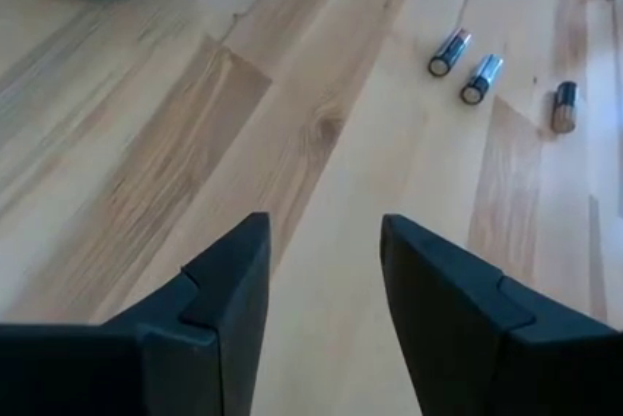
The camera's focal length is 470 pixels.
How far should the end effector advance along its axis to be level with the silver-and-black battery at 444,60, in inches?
8.1 in ahead.
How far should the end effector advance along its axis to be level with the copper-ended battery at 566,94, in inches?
9.8 in ahead.
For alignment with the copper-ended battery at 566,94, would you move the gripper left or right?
The copper-ended battery at 566,94? right.
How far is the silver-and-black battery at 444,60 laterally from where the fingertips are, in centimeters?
Looks like 9.0 cm right.
